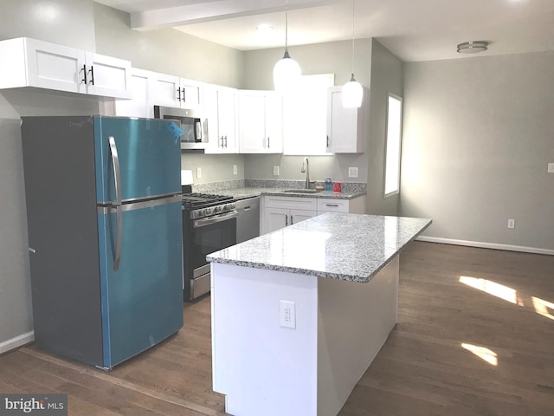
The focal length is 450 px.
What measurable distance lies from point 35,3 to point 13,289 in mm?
2012

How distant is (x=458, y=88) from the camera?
6.17 metres

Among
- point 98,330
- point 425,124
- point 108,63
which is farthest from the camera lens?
point 425,124

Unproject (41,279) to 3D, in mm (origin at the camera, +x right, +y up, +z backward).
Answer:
(-1623, -491, -3070)

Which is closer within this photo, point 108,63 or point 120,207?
point 120,207

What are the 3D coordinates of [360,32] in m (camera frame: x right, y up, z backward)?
(0.89, 1.86, -4.73)

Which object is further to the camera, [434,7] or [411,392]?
[434,7]

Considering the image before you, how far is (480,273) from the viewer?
502 cm

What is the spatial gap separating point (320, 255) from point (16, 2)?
2695 millimetres

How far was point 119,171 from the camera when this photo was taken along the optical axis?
272 centimetres

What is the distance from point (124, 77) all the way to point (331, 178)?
2726 millimetres

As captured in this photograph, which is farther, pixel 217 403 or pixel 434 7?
pixel 434 7

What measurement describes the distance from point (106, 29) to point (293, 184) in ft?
8.98

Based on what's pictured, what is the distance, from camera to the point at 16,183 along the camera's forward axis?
312cm

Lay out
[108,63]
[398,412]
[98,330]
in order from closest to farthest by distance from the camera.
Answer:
[398,412]
[98,330]
[108,63]

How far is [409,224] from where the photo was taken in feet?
10.1

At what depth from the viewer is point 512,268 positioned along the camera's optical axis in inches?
206

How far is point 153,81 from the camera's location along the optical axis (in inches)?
157

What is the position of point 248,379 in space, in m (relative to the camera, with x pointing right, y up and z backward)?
(-0.15, -0.87, -2.26)

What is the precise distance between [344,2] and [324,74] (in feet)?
5.15

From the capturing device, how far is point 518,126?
589cm

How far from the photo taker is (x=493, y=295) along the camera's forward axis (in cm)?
426

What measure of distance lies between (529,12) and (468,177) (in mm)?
2598
